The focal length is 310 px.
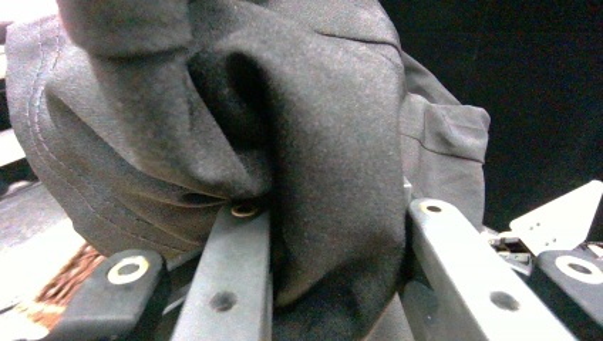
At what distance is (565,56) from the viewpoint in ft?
2.662

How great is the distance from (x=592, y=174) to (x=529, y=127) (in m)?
0.218

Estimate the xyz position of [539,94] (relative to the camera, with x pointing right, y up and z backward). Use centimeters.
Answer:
(68.1, 21.9, -87.6)

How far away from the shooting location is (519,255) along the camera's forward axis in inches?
13.44

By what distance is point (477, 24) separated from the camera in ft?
2.924

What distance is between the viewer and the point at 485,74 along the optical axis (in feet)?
3.053

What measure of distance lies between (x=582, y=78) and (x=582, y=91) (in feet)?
0.114

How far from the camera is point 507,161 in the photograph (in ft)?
3.270

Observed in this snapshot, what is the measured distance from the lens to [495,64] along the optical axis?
90.6 centimetres

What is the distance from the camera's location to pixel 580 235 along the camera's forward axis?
273 millimetres

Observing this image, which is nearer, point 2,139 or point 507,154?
point 507,154

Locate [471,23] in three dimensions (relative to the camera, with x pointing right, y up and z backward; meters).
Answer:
(0.497, 0.432, -0.897)

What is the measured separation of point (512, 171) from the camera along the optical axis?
1001mm

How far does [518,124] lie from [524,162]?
0.424 feet

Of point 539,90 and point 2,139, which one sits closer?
point 539,90

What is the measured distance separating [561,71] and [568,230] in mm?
784

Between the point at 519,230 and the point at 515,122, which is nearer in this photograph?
the point at 519,230

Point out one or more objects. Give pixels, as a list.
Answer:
- dark cloth (299, 162)
